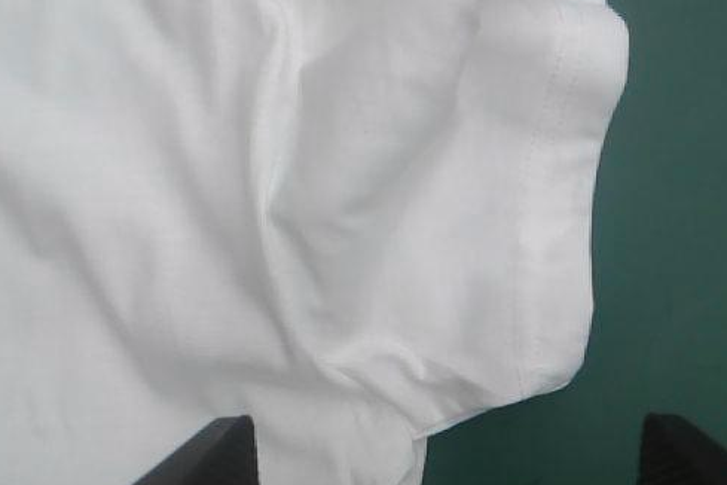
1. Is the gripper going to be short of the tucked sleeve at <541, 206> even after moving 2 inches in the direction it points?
Yes.
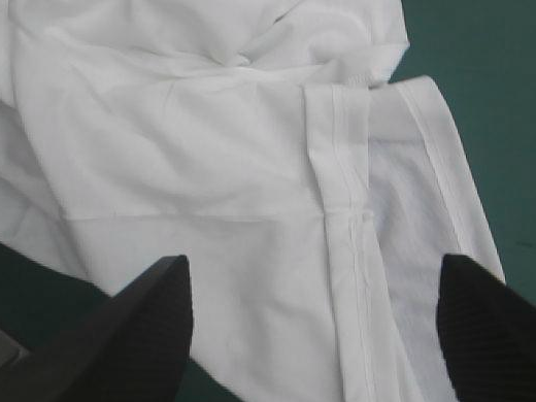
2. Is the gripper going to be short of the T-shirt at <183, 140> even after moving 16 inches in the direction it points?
No.
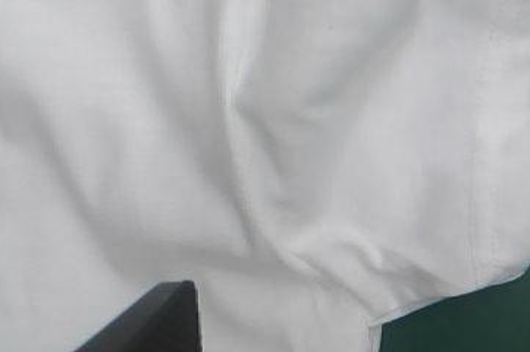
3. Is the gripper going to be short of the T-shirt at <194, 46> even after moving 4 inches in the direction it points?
Yes.
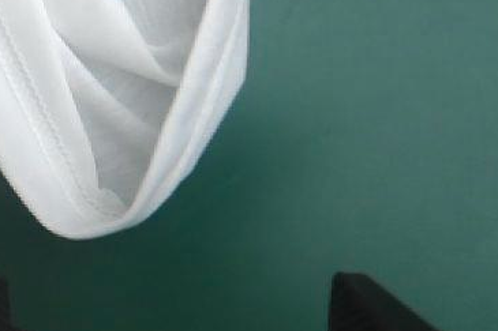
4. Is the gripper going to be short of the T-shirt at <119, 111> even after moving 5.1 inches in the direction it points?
No.
